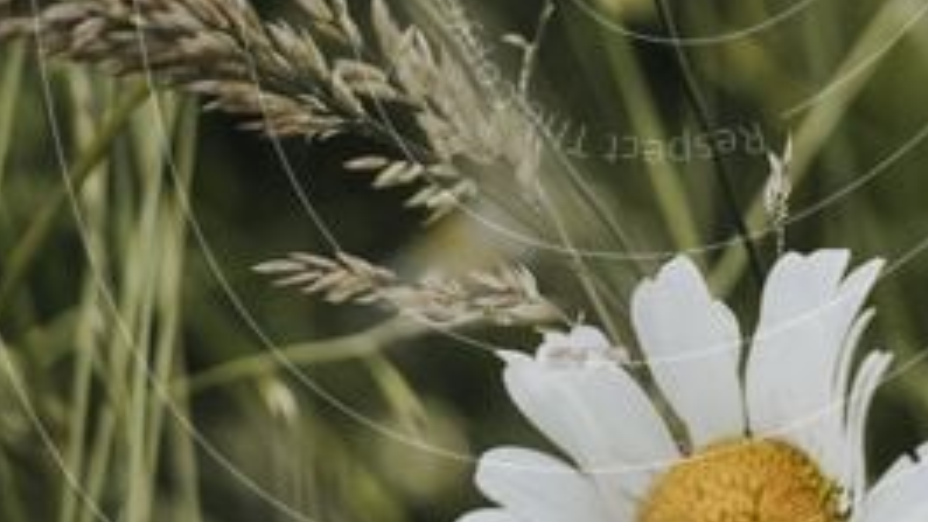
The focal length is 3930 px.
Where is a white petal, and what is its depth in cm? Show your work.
Pixel: (807, 355)
Edges: (803, 446), (817, 250)
Size in pixels = √((817 - 803)² + (446 - 250)²) = 196 px
Physical size ≈ 1.5 cm
Distance = focal length × physical size / size in pixels = 3930 × 1.5 / 196 = 30.1 cm
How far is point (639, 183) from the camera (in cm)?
33.9
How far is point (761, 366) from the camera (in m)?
0.30
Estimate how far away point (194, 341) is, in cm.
34.1
